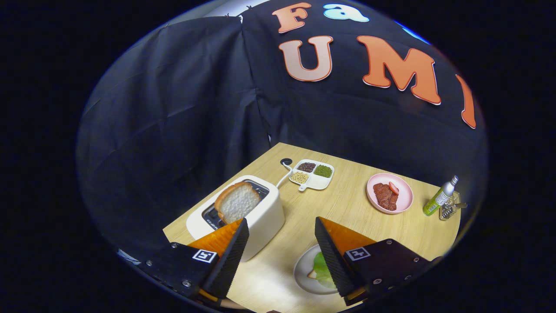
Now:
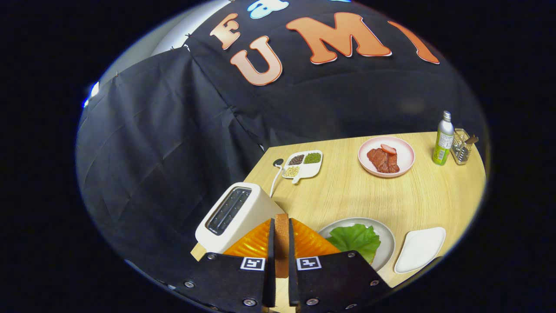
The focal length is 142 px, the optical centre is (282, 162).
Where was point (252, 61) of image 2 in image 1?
[302, 55]
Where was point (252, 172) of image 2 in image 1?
[255, 162]
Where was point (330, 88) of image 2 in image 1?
[367, 110]
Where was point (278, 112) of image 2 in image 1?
[303, 112]
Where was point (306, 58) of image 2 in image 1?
[359, 74]
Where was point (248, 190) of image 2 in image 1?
[264, 189]
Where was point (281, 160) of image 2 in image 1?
[290, 160]
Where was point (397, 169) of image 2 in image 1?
[394, 208]
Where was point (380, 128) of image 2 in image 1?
[391, 163]
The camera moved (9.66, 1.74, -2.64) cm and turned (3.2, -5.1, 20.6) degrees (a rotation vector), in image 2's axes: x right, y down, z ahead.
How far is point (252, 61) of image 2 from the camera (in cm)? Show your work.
Match in image 1: (302, 55)
Lens distortion: too large to triangulate
Depth by eye ≈ 57.9 cm
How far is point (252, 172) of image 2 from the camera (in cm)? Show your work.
Match in image 1: (255, 162)
Lens distortion: small
Without the rotation = (255, 162) rotated by (-3.2, 5.1, -20.6) degrees = (271, 177)
Disparity in x = 271 - 252 = 19 px
Pixels from centre = 271 - 282 = -11 px
Depth = (focal length * move right - pixels from centre * move ahead) / disparity = (142 * 9.66 - (-11) * (-2.64)) / 19 = (1371.72 - 29.04) / 19 = 1342.68 / 19 = 70.7 cm
